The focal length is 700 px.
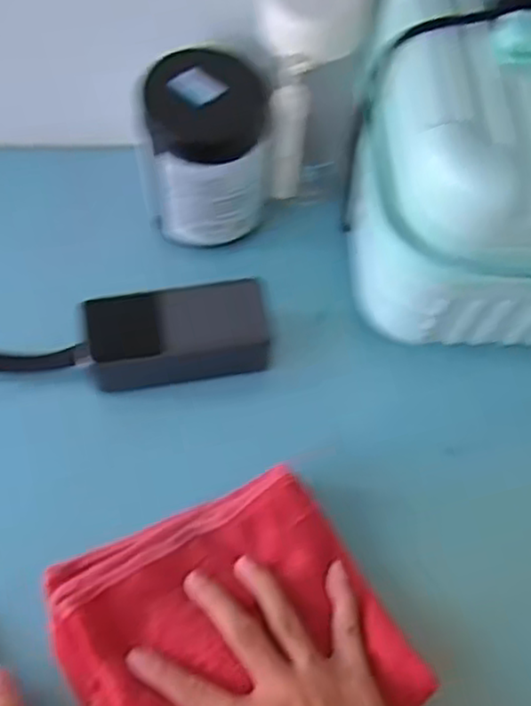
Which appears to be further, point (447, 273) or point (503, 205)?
point (447, 273)

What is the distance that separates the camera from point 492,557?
0.60 metres

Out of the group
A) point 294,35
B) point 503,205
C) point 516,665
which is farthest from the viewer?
point 516,665

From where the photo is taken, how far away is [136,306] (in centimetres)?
48.2

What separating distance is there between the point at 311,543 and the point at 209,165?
26.2 cm

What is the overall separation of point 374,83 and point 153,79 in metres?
0.15

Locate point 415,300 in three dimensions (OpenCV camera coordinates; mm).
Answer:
(98, -34, 461)

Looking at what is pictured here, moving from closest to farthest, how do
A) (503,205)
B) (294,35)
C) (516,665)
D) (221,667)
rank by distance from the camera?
(503,205) < (221,667) < (294,35) < (516,665)

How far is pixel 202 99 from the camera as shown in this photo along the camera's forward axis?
473mm

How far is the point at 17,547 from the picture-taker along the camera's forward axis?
4.049ft

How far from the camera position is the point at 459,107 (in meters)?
0.38

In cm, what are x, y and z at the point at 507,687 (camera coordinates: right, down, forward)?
(19.5, 27.1, 57.2)

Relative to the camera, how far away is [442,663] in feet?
2.00

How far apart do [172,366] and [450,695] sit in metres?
0.37

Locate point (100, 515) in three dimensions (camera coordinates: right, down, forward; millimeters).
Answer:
(-299, 295, 1279)

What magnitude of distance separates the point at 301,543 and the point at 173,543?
0.08m

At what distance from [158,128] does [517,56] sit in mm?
226

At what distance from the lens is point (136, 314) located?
0.48 meters

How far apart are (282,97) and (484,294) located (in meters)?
0.19

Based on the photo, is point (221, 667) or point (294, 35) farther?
point (294, 35)

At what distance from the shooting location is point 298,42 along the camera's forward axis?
0.46 metres

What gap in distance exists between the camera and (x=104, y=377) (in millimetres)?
472

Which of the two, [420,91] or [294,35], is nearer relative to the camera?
[420,91]
